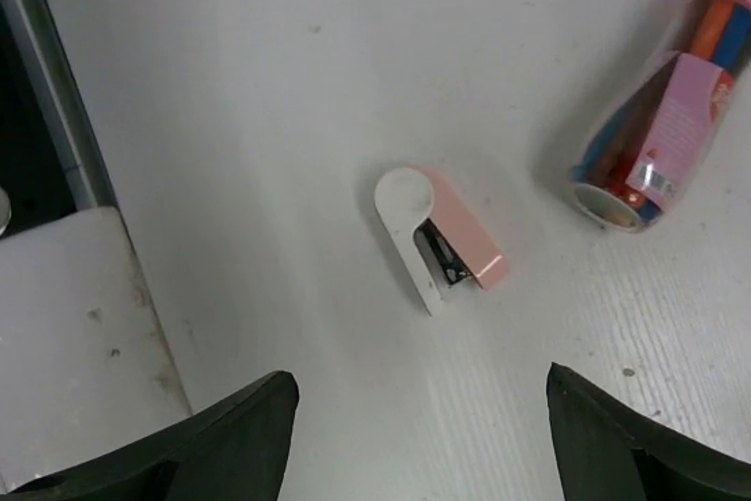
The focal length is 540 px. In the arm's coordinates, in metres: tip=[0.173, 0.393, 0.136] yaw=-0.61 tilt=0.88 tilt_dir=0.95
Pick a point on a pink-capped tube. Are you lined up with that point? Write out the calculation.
Pink-capped tube: at (676, 109)
Going straight down, the gripper lands at: (426, 354)
Error right in the image ~ 0.098 m
Error up in the image ~ 0.097 m
Image right, in the arm's axes = (cos(yaw), sin(yaw)) = (cos(-0.61), sin(-0.61)) = (0.820, -0.573)
Image up, in the arm's axes = (-sin(yaw), cos(yaw)) = (0.573, 0.820)
Move = error right * image right + error up * image up = 0.098 * (0.820, -0.573) + 0.097 * (0.573, 0.820) = (0.136, 0.023) m
New position = tip + move = (0.173, 0.393) + (0.136, 0.023) = (0.309, 0.416) m
Length of the move = sqrt(0.136**2 + 0.023**2) = 0.138 m
Lined up (within 0.02 m)? 0.138 >= 0.02, so no
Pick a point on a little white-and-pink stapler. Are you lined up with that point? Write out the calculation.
Little white-and-pink stapler: at (443, 258)
Going straight down, the gripper lands at: (426, 354)
Error right in the image ~ 0.008 m
Error up in the image ~ 0.043 m
Image right, in the arm's axes = (cos(yaw), sin(yaw)) = (cos(-0.61), sin(-0.61)) = (0.820, -0.573)
Image up, in the arm's axes = (-sin(yaw), cos(yaw)) = (0.573, 0.820)
Move = error right * image right + error up * image up = 0.008 * (0.820, -0.573) + 0.043 * (0.573, 0.820) = (0.031, 0.031) m
New position = tip + move = (0.173, 0.393) + (0.031, 0.031) = (0.204, 0.424) m
Length of the move = sqrt(0.031**2 + 0.031**2) = 0.044 m
Lined up (within 0.02 m)? 0.044 >= 0.02, so no
